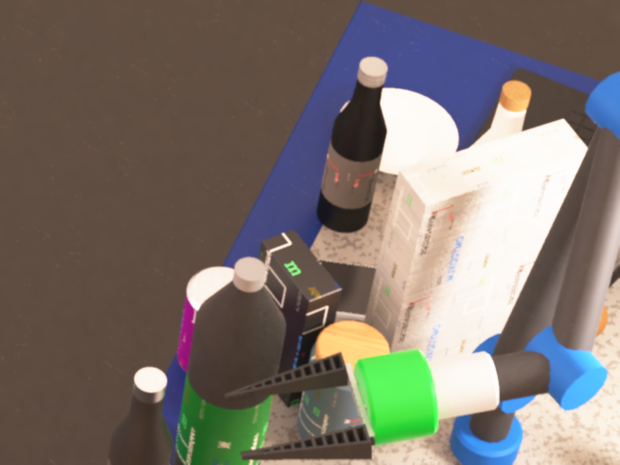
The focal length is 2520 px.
1. I want to know how far the bottle at [355, 153] is from the camera.
9.1 feet.
2. Between the bottle at [355, 153] and the box at [468, 239], what's the distance?
0.8 feet.
3. Depth-wise, the point at [214, 234] or the box at [468, 239]: which comes first?
The box at [468, 239].
4. Now determine: the point at [1, 444] or the point at [330, 39], which is farther from the camera?
The point at [330, 39].
5. distance from camera to the point at [361, 226]?
9.4 feet.
6. Which sits further from the lens, the point at [599, 343] or the point at [257, 31]?
The point at [257, 31].
7. Next, the distance between the point at [214, 234] and the point at [1, 444].
1.7 feet.
